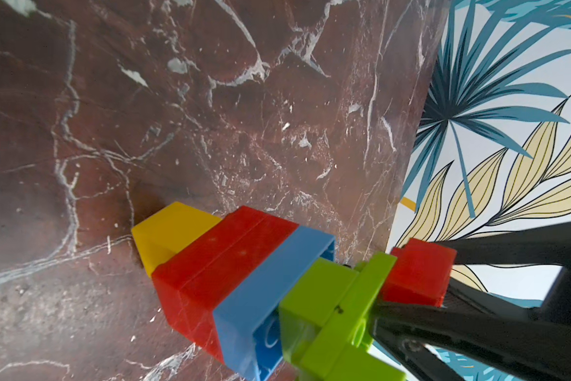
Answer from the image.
- What's the real length of the small lime-green lego brick @ <308, 305>, longest dimension? I need it in centimeters. No need to be exact.
= 4
- Between the small lime-green lego brick @ <308, 305> and the red lego brick @ <419, 277>, how far is it? I need it in centimeters. No need to be exact.
= 5
